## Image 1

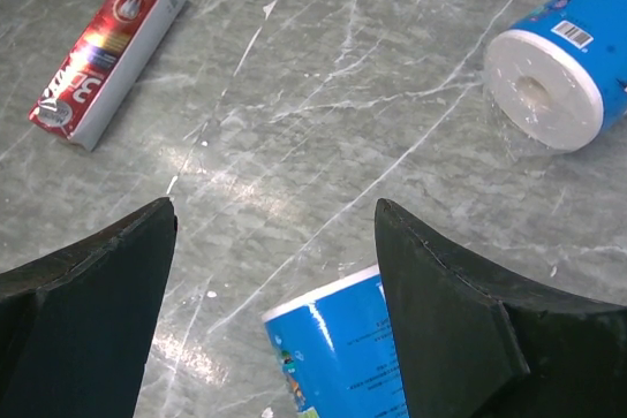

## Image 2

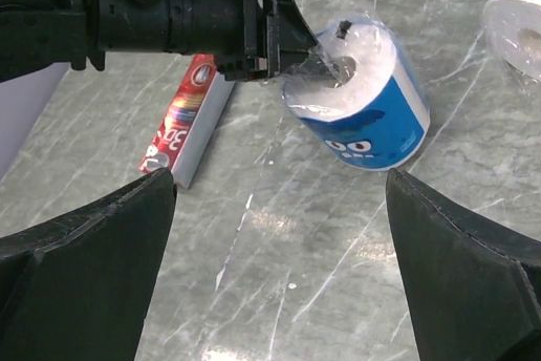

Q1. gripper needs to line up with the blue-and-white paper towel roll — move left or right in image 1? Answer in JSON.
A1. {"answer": "right"}

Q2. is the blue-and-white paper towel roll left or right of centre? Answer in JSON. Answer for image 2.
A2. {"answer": "right"}

